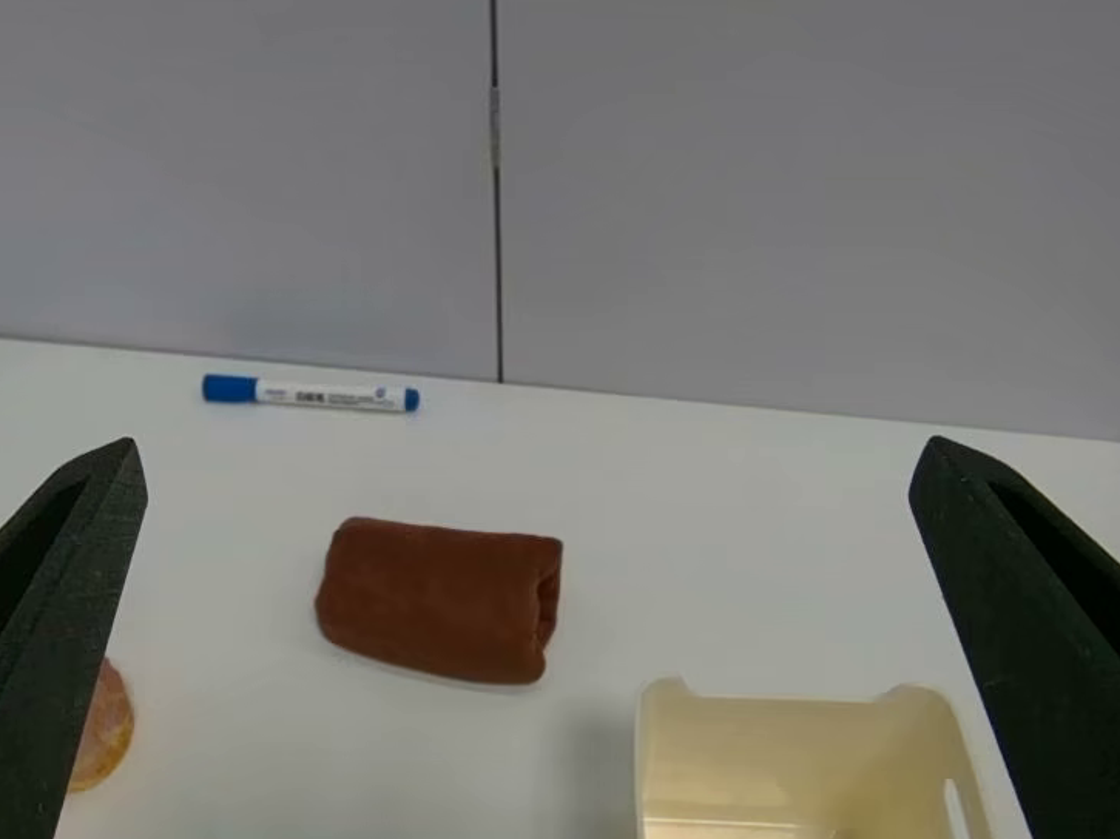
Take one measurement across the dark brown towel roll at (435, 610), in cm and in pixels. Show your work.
Actual span ≈ 7.4 cm
Opposite edges: (429, 672), (444, 528)
Span in pixels = √((444 − 429)² + (672 − 528)²) = 145 px
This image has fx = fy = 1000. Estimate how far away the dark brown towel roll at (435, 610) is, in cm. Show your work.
Distance = focal length × actual span / span in pixels = 1000 × 7.4 / 145 = 51.0 cm
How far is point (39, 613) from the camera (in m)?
0.090
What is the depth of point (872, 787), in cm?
41.7
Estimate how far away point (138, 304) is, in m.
0.680
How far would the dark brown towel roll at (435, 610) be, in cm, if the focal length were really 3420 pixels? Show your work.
Distance = focal length × actual span / span in pixels = 3420 × 7.4 / 145 = 174.5 cm
